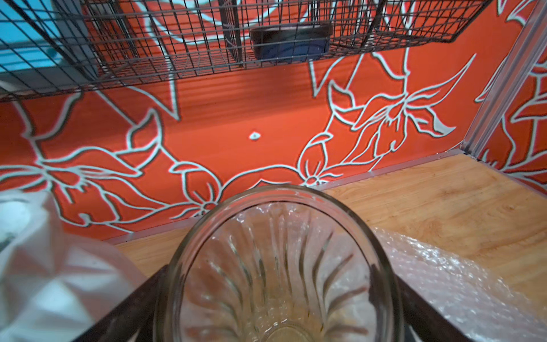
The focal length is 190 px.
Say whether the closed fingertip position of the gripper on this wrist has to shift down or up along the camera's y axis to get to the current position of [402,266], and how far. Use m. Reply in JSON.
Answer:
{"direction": "down", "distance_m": 0.041}

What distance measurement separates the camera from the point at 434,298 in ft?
0.54

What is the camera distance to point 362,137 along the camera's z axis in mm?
422

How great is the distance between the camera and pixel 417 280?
17.6 cm

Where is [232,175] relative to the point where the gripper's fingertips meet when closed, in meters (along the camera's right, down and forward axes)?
(-0.087, -0.031, 0.282)

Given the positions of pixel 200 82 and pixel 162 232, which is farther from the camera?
pixel 162 232

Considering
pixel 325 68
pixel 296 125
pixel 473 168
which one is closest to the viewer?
pixel 325 68

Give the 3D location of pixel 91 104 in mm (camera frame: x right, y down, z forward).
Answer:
(-249, -77, 258)

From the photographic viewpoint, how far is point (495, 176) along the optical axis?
40.6 centimetres

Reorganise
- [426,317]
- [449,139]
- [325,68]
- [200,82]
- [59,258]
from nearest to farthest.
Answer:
[426,317] < [59,258] < [200,82] < [325,68] < [449,139]

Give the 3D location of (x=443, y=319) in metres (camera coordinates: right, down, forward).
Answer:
(0.056, 0.049, 0.064)

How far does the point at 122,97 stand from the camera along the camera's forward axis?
0.26 m

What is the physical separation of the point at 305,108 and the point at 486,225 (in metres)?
0.36

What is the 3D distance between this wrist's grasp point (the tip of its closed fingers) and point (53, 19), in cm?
18.6

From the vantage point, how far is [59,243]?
0.09 meters

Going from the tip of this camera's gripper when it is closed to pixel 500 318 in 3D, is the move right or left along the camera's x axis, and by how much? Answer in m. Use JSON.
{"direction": "right", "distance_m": 0.175}

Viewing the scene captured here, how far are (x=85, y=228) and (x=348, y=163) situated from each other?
0.54 meters

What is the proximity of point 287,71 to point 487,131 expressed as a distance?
0.56 meters

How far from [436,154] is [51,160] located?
777mm

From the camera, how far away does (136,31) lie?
23.1cm

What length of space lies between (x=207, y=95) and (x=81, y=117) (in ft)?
0.55

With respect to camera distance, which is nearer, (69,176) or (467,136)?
(69,176)

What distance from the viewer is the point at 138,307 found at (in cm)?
6.9

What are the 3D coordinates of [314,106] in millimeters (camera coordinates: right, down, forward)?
(70, -101, 351)

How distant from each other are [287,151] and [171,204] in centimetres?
24.8

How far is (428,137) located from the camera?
0.48m

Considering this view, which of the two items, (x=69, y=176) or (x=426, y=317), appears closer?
(x=426, y=317)
